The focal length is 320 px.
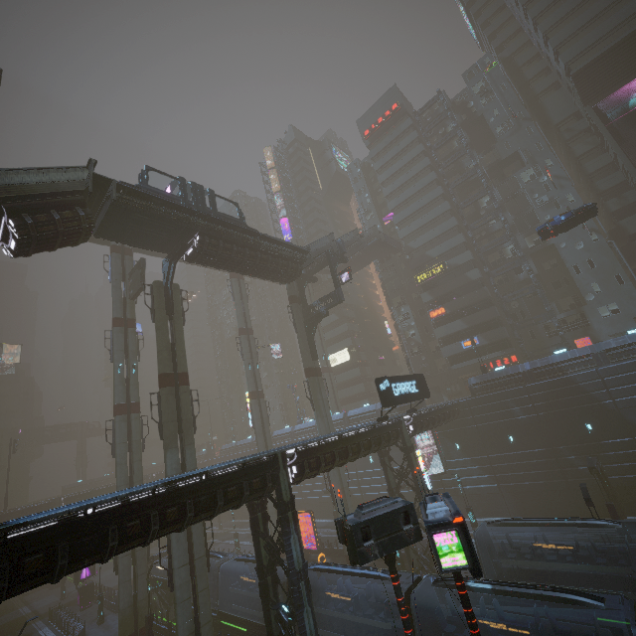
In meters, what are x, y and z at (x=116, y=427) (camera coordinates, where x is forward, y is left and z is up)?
(29.69, 18.79, -10.25)

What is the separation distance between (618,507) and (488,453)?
1023 centimetres

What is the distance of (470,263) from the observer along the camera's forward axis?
46312 millimetres

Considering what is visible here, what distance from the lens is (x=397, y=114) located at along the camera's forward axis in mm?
56844

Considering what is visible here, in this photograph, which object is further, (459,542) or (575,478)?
(575,478)

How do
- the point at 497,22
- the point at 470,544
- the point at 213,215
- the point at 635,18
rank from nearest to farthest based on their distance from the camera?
the point at 470,544 → the point at 213,215 → the point at 635,18 → the point at 497,22

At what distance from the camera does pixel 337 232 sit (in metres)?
75.1

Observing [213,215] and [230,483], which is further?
[213,215]

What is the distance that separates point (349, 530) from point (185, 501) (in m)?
6.59

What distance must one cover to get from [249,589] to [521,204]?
5375 centimetres

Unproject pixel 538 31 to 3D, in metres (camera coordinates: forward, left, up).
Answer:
(42.28, -29.27, 38.12)

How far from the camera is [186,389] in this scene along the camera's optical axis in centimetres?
2491

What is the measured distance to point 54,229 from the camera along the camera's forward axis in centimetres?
1828

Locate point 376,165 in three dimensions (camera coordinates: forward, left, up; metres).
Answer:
(58.91, -10.77, 28.26)

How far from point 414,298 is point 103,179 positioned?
4630cm

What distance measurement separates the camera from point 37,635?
3198 centimetres

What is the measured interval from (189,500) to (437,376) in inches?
1777

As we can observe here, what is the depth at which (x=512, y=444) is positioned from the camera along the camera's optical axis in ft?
107

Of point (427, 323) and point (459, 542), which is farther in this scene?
point (427, 323)

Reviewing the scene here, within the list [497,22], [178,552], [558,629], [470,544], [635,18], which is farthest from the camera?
[497,22]

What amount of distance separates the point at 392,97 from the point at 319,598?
70.2 m

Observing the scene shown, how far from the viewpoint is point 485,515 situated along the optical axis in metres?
33.7

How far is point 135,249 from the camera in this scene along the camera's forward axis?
44.0 m
